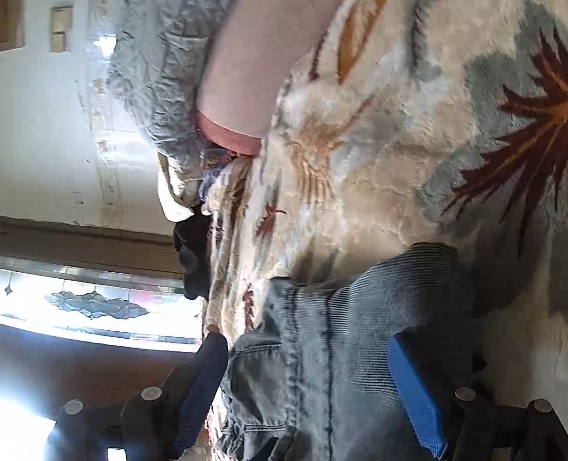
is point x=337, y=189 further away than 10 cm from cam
Yep
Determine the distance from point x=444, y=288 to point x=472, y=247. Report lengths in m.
0.032
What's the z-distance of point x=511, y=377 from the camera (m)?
0.083
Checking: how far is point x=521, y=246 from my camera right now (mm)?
95
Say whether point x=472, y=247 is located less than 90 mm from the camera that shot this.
Nope
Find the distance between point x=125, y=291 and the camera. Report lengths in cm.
123.0
